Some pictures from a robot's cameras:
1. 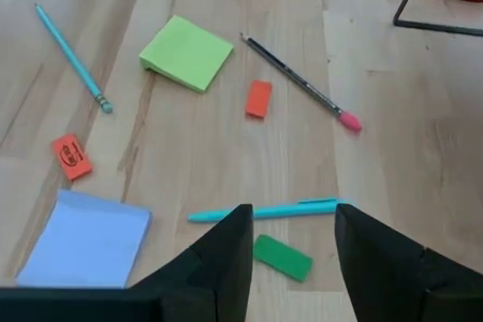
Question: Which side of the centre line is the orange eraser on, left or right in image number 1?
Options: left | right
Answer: left

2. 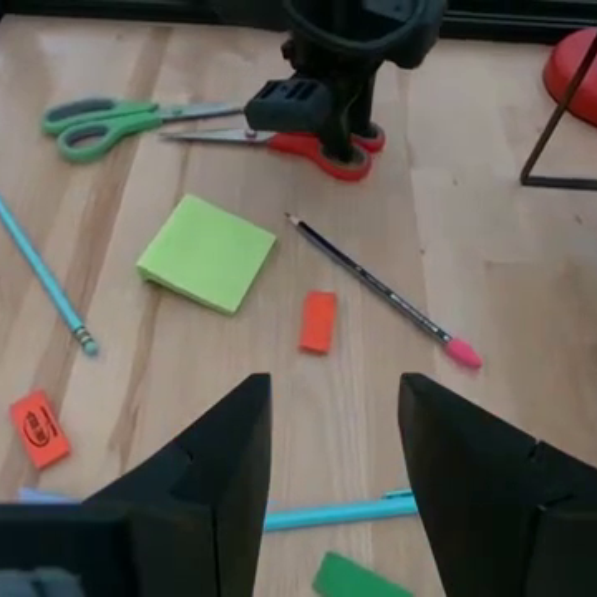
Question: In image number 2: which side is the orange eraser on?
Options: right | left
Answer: left

